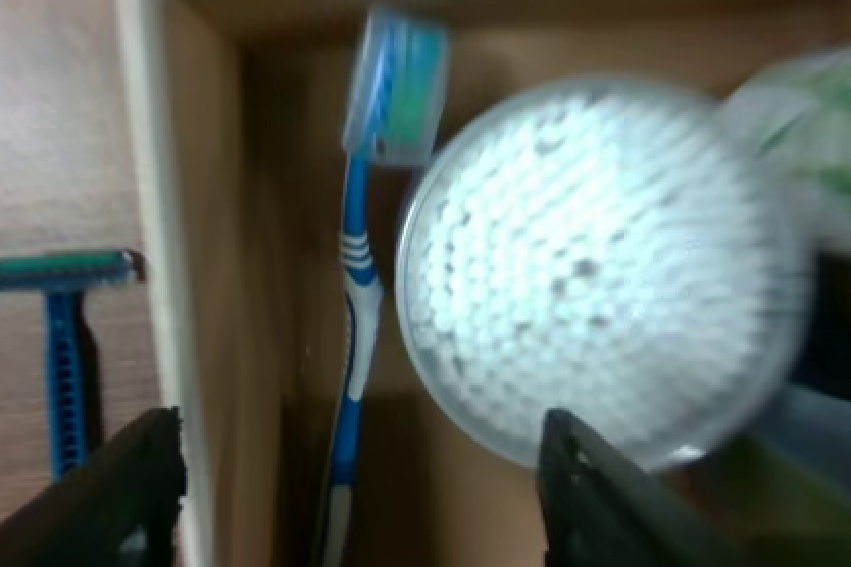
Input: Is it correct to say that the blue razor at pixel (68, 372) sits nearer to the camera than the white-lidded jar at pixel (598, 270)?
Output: No.
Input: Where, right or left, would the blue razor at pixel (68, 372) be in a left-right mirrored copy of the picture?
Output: Right.
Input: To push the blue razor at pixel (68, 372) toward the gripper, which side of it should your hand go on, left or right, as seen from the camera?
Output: Left.
